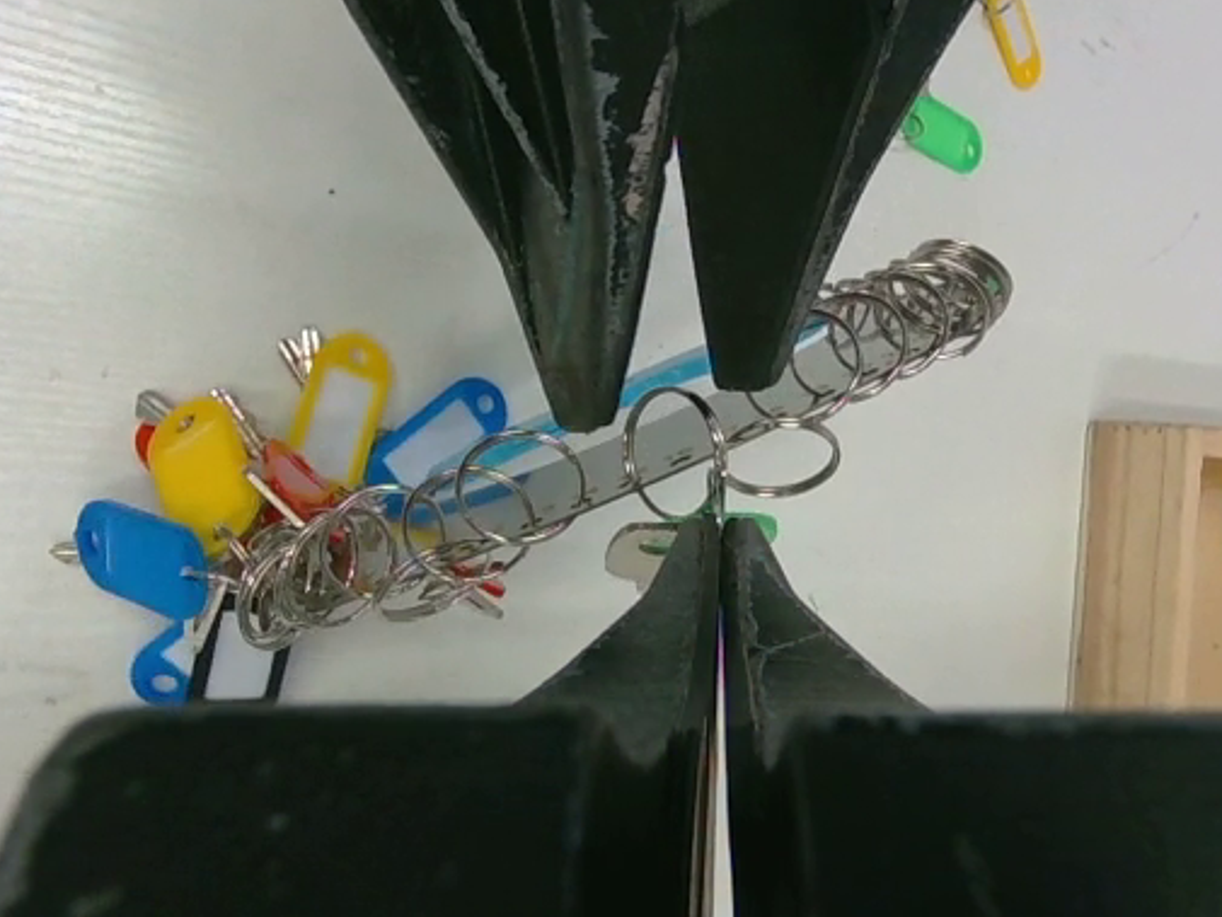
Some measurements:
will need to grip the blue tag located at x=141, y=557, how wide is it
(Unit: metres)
Maybe 0.021 m.
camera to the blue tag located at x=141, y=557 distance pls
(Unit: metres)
The blue tag located at x=141, y=557 sits about 0.222 m away.
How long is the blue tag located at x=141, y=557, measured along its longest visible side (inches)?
I'd put the blue tag located at x=141, y=557 at 1.3 in.
